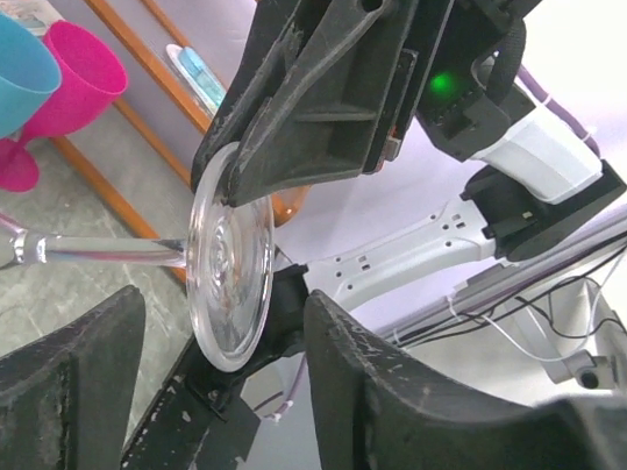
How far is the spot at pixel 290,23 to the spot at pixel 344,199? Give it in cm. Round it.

around 67 cm

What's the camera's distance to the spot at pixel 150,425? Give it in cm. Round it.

around 47 cm

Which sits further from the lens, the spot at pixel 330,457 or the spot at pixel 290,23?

the spot at pixel 290,23

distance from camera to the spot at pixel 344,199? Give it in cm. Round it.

around 84 cm

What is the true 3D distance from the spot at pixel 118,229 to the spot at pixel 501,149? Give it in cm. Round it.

around 42 cm

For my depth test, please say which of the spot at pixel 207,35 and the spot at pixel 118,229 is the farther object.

the spot at pixel 207,35

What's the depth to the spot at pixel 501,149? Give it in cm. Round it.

around 40 cm

